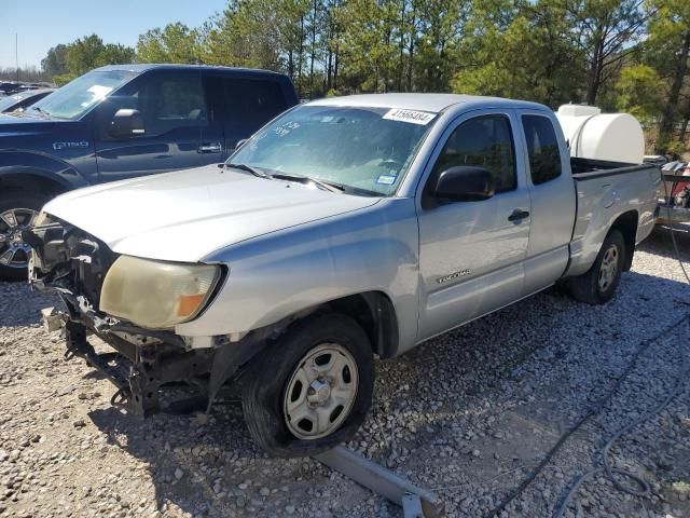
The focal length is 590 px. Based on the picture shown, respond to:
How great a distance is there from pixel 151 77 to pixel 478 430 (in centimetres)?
483

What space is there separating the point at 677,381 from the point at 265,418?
10.0 ft

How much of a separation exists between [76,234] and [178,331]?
38.6 inches

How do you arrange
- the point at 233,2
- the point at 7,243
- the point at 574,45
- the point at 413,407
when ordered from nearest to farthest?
1. the point at 413,407
2. the point at 7,243
3. the point at 574,45
4. the point at 233,2

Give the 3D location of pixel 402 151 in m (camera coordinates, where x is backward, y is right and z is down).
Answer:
(-3.40, 0.33, -0.62)

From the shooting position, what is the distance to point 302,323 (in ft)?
9.30

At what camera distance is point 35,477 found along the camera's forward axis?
2.86m

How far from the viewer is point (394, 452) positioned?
315 cm

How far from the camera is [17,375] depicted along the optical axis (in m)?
3.83

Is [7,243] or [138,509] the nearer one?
[138,509]

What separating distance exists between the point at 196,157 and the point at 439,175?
12.4 ft

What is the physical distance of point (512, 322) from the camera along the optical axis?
511cm

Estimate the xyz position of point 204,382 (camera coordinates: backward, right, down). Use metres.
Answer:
(-2.75, -0.66, 0.58)

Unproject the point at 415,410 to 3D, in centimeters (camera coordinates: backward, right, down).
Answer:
(-357, 43, 92)

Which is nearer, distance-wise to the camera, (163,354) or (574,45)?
(163,354)

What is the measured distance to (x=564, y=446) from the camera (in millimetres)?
3295

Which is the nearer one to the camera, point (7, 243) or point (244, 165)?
point (244, 165)

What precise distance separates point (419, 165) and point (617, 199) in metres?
2.86

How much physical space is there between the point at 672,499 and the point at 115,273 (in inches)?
113

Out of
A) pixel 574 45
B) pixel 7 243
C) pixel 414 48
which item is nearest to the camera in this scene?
pixel 7 243

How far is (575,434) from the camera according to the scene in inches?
135

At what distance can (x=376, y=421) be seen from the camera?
342 cm

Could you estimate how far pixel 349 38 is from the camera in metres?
21.0
